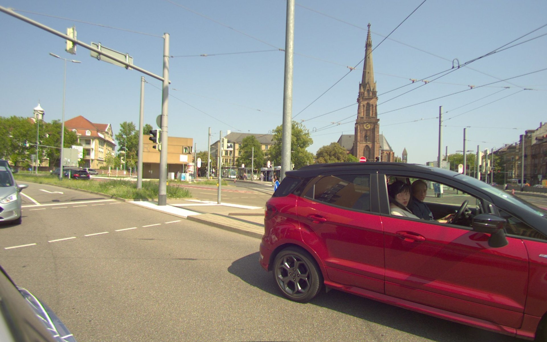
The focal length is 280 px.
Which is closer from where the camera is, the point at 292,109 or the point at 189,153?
the point at 292,109

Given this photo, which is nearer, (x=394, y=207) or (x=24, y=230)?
(x=394, y=207)

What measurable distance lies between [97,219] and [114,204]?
415 centimetres

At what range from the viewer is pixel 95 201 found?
1355 centimetres

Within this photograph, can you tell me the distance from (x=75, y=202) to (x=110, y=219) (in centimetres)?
596

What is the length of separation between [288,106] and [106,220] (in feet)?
21.3

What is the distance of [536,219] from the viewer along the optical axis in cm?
246

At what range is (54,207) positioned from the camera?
11.2 m

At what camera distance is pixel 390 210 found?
3714 mm

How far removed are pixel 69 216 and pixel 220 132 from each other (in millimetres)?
6982

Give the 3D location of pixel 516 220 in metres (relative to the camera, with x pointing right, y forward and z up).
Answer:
(2.13, 2.45, -0.42)

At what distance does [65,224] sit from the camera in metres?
7.93

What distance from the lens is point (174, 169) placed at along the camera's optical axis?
55125 millimetres

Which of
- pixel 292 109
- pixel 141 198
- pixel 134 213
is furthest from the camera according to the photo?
pixel 141 198

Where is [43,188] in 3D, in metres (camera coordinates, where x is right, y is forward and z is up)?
(-17.36, 21.84, -1.41)

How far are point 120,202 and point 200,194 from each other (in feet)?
27.4

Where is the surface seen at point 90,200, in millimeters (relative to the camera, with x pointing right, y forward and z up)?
(-8838, 14029, -1470)

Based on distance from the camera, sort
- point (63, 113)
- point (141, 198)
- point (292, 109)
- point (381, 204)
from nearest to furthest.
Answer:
point (381, 204) → point (292, 109) → point (141, 198) → point (63, 113)

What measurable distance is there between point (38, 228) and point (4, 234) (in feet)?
2.60

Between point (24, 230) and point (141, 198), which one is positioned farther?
point (141, 198)

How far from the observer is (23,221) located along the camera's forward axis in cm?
824

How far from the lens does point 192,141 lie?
5248cm

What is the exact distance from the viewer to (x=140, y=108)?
1774 centimetres
